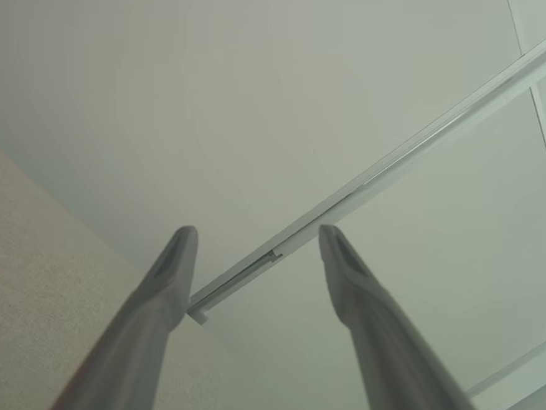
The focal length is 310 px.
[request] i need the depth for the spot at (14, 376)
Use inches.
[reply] 7.7 inches
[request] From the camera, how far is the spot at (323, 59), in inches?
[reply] 24.7 inches
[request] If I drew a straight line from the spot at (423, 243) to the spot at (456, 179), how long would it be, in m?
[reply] 0.188 metres
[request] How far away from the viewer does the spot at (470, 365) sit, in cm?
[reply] 106.7 centimetres
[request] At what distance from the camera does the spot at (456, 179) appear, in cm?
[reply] 79.3 centimetres
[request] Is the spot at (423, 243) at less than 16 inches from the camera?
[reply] no
